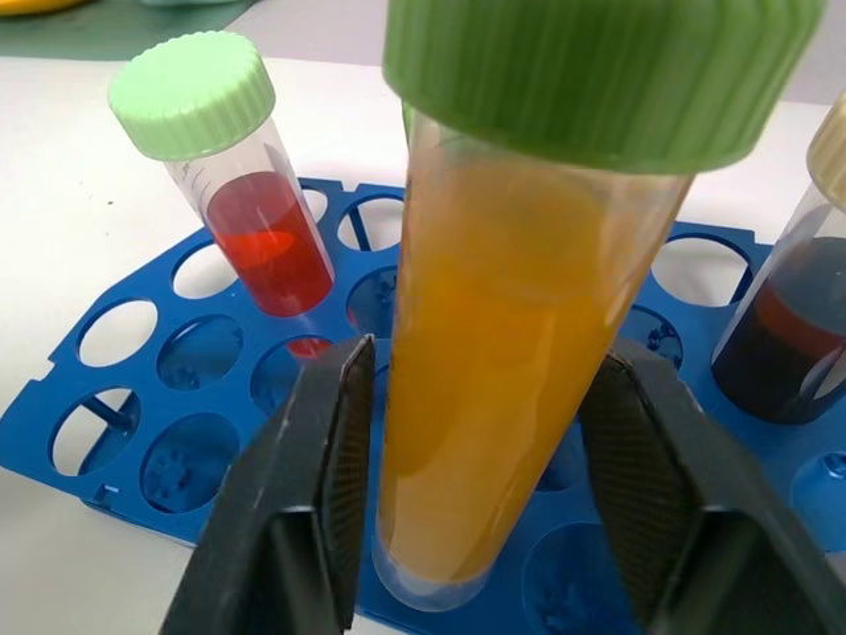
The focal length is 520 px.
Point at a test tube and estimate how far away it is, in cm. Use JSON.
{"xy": [192, 99], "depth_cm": 10.9}
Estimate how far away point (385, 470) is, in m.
0.10
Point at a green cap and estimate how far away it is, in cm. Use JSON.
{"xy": [658, 86], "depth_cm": 4.8}
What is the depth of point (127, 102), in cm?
11.2
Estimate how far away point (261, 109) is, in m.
0.12
